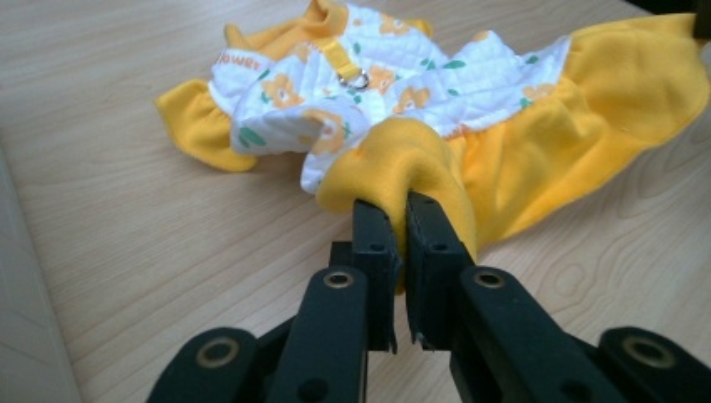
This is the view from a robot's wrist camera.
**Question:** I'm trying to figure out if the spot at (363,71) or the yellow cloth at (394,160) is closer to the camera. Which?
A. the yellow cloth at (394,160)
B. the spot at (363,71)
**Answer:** A

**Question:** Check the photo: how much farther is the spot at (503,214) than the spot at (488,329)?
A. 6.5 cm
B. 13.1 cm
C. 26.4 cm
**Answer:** B

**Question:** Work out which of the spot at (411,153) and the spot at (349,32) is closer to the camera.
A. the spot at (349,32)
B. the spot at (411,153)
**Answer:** B

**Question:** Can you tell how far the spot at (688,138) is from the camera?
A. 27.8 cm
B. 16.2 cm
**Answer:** A

